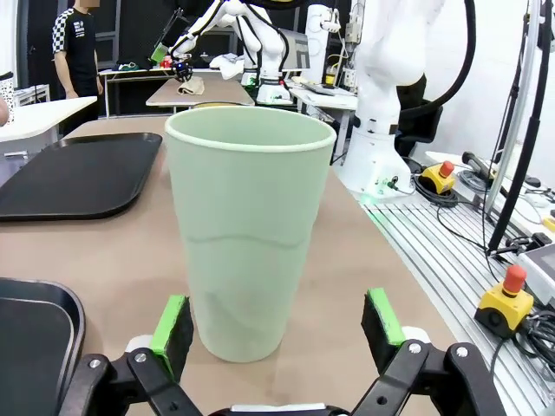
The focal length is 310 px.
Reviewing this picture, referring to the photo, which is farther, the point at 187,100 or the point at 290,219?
the point at 187,100

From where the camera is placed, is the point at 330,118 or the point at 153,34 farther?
the point at 153,34

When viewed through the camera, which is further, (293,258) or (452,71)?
(452,71)

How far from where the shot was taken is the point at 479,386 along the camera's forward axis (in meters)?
0.068

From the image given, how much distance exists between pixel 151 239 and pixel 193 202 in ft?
0.699

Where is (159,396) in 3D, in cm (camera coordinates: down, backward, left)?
(5.2, -7.4, 3.3)

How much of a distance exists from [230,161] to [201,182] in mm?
18

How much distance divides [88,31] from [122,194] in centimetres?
205.6

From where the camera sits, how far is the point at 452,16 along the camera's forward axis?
97.39 inches

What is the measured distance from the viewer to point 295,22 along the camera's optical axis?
3.749 m

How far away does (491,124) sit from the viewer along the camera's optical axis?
225.1cm

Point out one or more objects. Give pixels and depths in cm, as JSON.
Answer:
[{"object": "tumbler", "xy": [247, 217], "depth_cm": 13.6}]

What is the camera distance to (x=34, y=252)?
0.273 m

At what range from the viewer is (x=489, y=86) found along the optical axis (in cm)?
220.3

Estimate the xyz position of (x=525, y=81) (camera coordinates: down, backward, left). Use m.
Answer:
(-0.327, -0.553, -0.620)

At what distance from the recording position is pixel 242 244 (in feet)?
0.472

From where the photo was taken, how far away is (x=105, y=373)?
0.264 ft

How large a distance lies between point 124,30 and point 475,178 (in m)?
4.642
